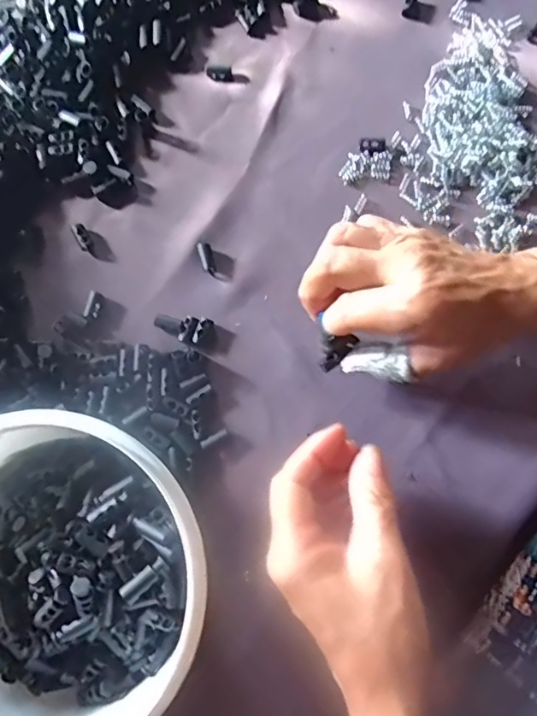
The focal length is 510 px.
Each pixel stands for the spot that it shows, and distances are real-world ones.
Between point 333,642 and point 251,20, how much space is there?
1.331ft

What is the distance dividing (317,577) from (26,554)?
14.9 cm

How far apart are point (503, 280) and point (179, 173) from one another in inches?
8.90

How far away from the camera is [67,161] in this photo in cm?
35.0

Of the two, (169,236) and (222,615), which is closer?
(222,615)

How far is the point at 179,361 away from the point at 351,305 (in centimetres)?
11.5

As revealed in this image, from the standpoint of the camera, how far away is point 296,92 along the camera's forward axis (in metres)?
0.369

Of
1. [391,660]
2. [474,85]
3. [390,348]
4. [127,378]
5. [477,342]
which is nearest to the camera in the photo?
[391,660]

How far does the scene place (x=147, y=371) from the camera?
327mm

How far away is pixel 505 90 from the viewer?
14.05 inches

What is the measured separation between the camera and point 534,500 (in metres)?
0.320

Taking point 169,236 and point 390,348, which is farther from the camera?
point 169,236

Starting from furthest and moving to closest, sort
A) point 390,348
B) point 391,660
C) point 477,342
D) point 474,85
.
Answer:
point 474,85, point 390,348, point 477,342, point 391,660

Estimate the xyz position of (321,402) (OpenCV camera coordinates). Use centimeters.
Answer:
(3.4, 2.9, 32.5)

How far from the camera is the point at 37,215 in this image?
0.348 metres

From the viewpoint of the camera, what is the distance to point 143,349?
33.0 cm

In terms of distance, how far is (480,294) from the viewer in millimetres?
255

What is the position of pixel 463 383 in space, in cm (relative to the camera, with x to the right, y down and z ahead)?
(12.6, 1.6, 32.9)

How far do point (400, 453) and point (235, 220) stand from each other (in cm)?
18.9

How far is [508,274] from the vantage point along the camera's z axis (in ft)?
0.861

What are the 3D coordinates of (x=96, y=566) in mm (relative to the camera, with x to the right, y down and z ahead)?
(-86, 104, 254)

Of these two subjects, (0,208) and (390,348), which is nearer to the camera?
(390,348)

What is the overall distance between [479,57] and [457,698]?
1.358ft
